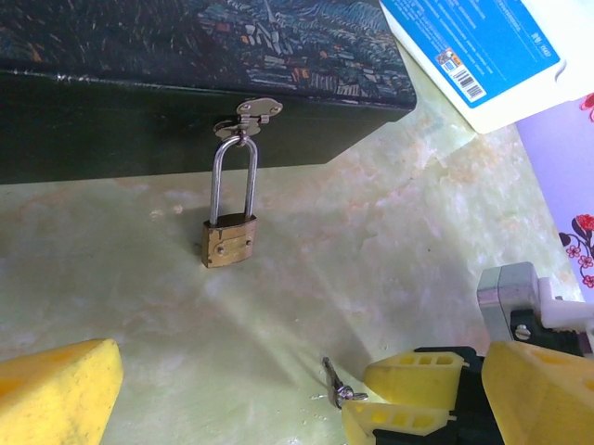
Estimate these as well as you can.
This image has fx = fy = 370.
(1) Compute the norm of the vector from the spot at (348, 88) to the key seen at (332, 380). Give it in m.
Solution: Best guess: 0.176m.
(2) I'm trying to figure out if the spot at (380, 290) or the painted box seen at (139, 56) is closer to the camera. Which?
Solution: It looks like the painted box seen at (139, 56) is nearer.
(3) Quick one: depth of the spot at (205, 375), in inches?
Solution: Depth: 7.4in.
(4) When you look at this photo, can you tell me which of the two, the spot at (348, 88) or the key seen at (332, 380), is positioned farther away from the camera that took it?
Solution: The key seen at (332, 380) lies farther out.
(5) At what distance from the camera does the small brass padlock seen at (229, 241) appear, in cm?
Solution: I'd say 19.6cm.
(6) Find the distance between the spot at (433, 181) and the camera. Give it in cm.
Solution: 38.0cm or so.
